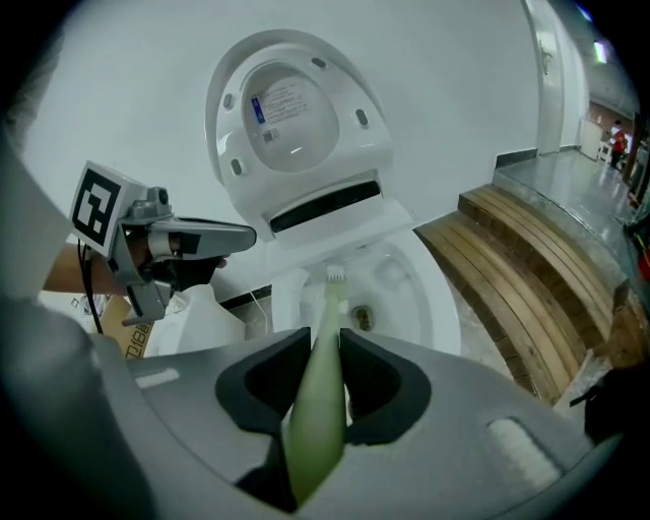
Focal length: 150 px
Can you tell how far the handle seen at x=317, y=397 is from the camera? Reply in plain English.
0.067 meters or so.
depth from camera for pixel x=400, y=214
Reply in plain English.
Maybe 0.370 meters.
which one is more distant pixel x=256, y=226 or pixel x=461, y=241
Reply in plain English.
Probably pixel x=461, y=241.
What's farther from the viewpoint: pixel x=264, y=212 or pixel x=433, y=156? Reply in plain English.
Looks like pixel x=433, y=156.
